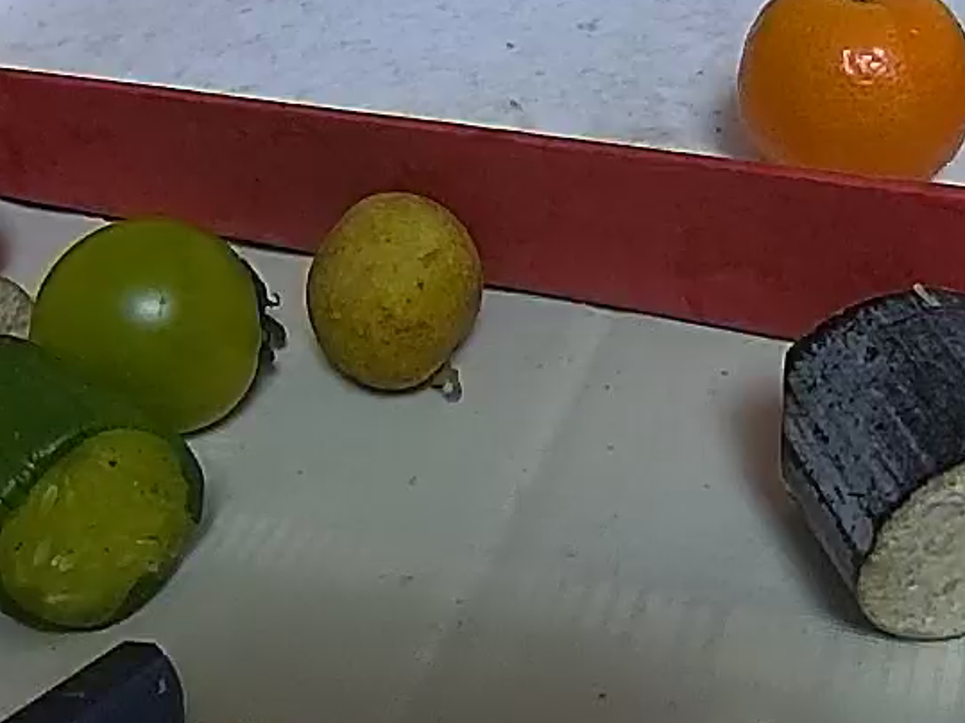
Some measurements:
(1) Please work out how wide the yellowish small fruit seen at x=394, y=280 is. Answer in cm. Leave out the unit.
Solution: 2.6
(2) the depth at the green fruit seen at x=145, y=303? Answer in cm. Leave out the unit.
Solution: 18.7
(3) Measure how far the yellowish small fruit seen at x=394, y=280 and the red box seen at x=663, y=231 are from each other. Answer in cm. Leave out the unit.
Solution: 4.2
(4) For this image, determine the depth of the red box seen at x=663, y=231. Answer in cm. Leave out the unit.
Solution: 20.6
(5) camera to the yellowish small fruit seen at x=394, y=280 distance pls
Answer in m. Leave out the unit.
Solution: 0.196
